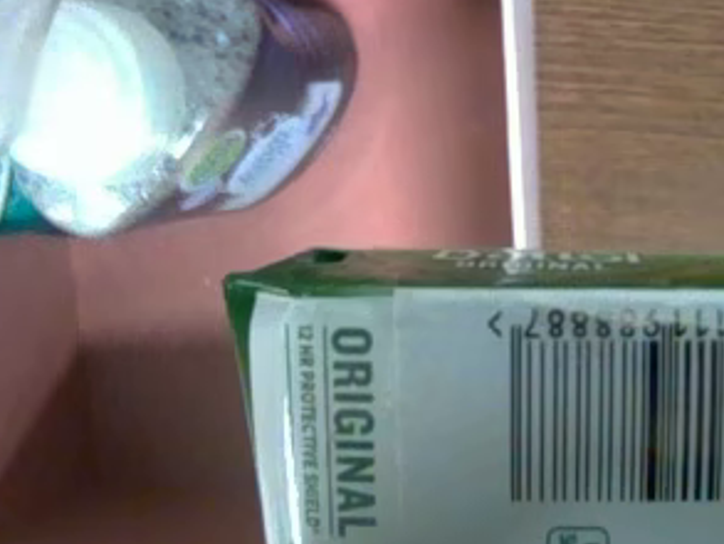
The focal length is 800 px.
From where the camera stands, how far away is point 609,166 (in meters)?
0.287

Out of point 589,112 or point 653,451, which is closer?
point 653,451

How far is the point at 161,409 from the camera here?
1.145ft

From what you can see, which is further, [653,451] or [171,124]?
[171,124]

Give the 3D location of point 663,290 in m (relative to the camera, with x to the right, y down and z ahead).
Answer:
(0.025, 0.001, 0.063)

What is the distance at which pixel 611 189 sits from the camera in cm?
28.8

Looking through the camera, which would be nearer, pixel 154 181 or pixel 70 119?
pixel 70 119

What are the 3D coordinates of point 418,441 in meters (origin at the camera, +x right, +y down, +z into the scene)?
(0.005, 0.014, 0.068)

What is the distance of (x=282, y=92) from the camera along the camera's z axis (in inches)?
9.42

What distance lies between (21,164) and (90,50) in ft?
0.113

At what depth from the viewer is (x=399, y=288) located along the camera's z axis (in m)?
0.067

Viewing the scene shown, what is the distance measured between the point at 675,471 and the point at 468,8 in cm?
25.3

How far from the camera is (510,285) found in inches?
2.62

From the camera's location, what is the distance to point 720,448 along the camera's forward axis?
63 mm

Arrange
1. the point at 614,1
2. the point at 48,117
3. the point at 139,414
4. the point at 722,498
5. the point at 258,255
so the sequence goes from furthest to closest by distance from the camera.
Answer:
the point at 139,414
the point at 258,255
the point at 614,1
the point at 48,117
the point at 722,498

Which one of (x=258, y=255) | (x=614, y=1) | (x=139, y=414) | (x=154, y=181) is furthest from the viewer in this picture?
(x=139, y=414)

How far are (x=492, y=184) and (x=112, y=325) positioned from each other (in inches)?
6.52

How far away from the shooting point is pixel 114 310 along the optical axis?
34.9cm

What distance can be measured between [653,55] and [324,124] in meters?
0.120

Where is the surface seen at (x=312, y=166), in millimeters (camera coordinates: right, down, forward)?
(-17, -40, 319)

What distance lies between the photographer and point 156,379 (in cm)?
34.8

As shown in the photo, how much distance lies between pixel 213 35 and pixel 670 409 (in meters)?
0.176
